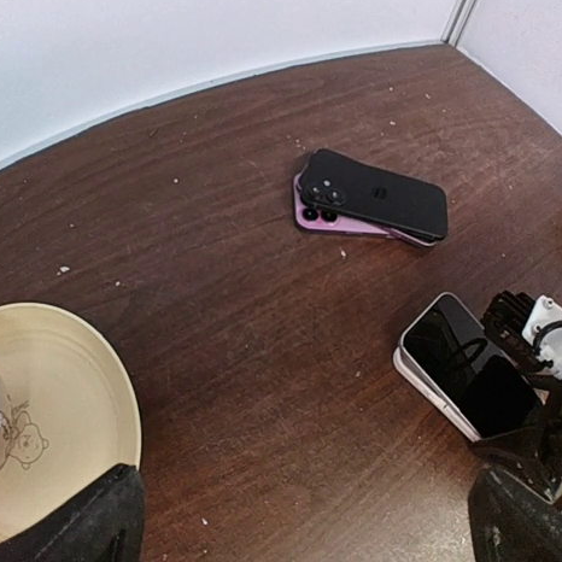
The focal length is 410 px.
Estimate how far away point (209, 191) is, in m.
0.379
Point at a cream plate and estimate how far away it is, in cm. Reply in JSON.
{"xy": [74, 420], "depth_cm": 25.2}
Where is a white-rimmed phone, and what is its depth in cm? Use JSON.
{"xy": [446, 357], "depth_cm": 30.8}
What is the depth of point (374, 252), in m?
0.374
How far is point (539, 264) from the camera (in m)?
0.407
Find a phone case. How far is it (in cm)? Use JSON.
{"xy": [339, 185], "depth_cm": 37.8}
